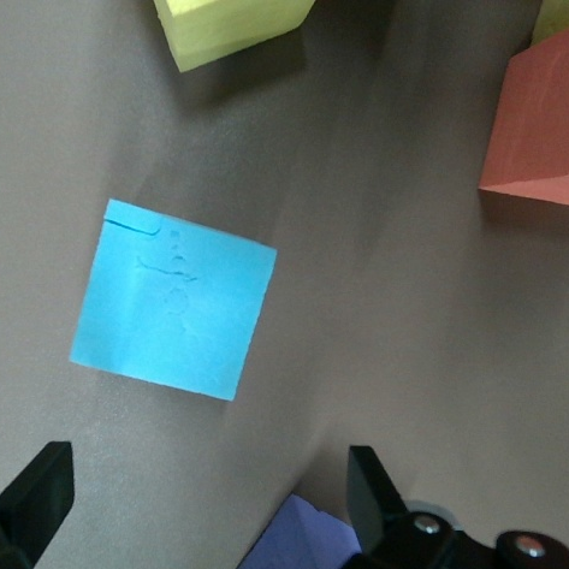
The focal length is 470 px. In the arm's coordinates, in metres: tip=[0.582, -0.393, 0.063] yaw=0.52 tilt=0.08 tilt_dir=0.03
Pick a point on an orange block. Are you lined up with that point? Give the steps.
Orange block: at (556, 138)
Spot straight below the gripper: (210, 400)
Gap right in the picture ≈ 0.140 m
Gap up in the picture ≈ 0.117 m
Picture right, in the arm's axes = (cos(yaw), sin(yaw)) = (cos(0.52), sin(0.52)) = (0.868, 0.497)
Picture up, in the arm's axes = (-sin(yaw), cos(yaw)) = (-0.497, 0.868)
Move = gap right · picture right + gap up · picture up = 0.140 · (0.868, 0.497) + 0.117 · (-0.497, 0.868) = (0.063, 0.171) m
New position = tip + move = (0.582, -0.393) + (0.063, 0.171) = (0.645, -0.222) m
Distance to move = √(0.063² + 0.171²) = 0.182 m
Lined up (within 0.02 m)? 0.182 ≥ 0.02, so no
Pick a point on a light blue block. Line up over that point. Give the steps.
Light blue block: at (177, 288)
Spot straight below the gripper: (210, 400)
Gap right in the picture ≈ -0.011 m
Gap up in the picture ≈ 0.064 m
Picture right, in the arm's axes = (cos(yaw), sin(yaw)) = (cos(0.52), sin(0.52)) = (0.868, 0.497)
Picture up, in the arm's axes = (-sin(yaw), cos(yaw)) = (-0.497, 0.868)
Move = gap right · picture right + gap up · picture up = -0.011 · (0.868, 0.497) + 0.064 · (-0.497, 0.868) = (-0.041, 0.050) m
New position = tip + move = (0.582, -0.393) + (-0.041, 0.050) = (0.541, -0.343) m
Distance to move = √((-0.041)² + 0.050²) = 0.065 m
Already lined up (within 0.02 m)? 0.065 ≥ 0.02, so no
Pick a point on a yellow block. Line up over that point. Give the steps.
Yellow block: at (206, 30)
Spot straight below the gripper: (210, 400)
Gap right in the picture ≈ 0.003 m
Gap up in the picture ≈ 0.158 m
Picture right, in the arm's axes = (cos(yaw), sin(yaw)) = (cos(0.52), sin(0.52)) = (0.868, 0.497)
Picture up, in the arm's axes = (-sin(yaw), cos(yaw)) = (-0.497, 0.868)
Move = gap right · picture right + gap up · picture up = 0.003 · (0.868, 0.497) + 0.158 · (-0.497, 0.868) = (-0.076, 0.139) m
New position = tip + move = (0.582, -0.393) + (-0.076, 0.139) = (0.506, -0.254) m
Distance to move = √((-0.076)² + 0.139²) = 0.158 m
Already lined up (within 0.02 m)? 0.158 ≥ 0.02, so no
